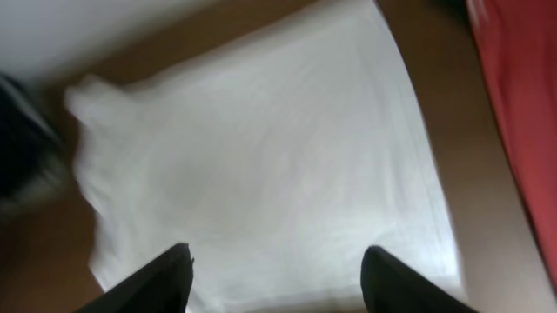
Question: Guess how far the white cloth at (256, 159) is from the lens. Give it in centimetres.
Answer: That's 51.4 cm.

Question: how far left-right is the white cloth relative to the hand
Give it in centimetres.
Answer: Approximately 3.9 cm left.

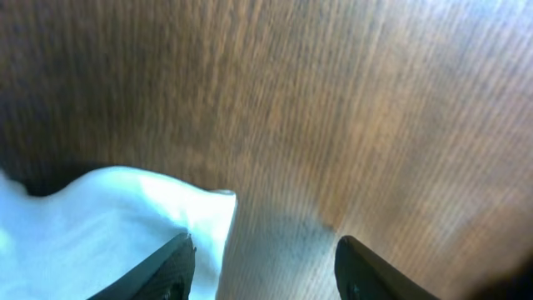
Question: Guess how far the white cloth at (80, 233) is from the lens. Give it in centimetres.
Answer: That's 9.3 cm.

Question: how far left-right is the white cloth relative to the hand
Give it in centimetres.
Answer: Approximately 6.4 cm left.

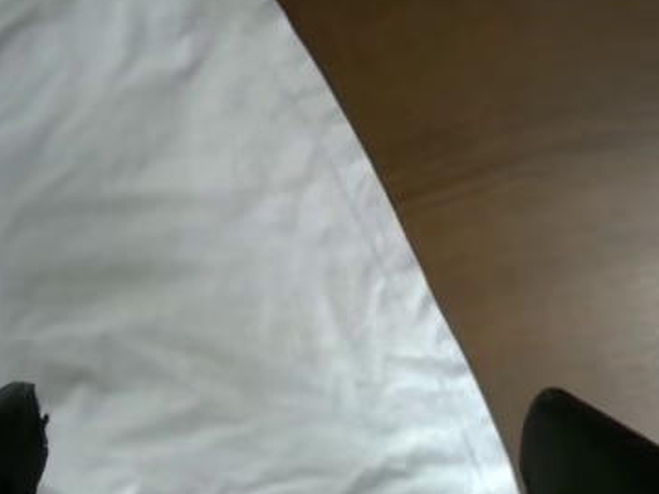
Question: Guess how far the white cloth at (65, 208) is from the lens. Give it in centimetres.
Answer: That's 37.0 cm.

Question: how far left-right is the white cloth relative to the hand
Give it in centimetres.
Answer: Approximately 13.7 cm left.

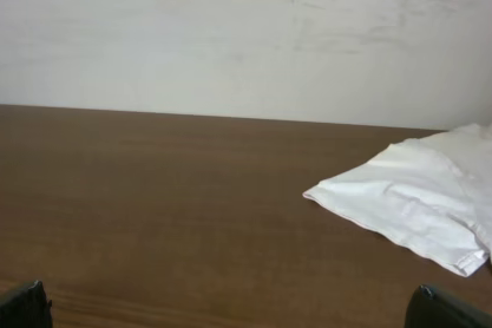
Question: Guess how far the white cloth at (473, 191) is from the lens. Give it in centimetres.
Answer: That's 40.8 cm.

Question: how far left-right is the white cloth relative to the hand
Give it in centimetres.
Answer: Approximately 26.2 cm right.

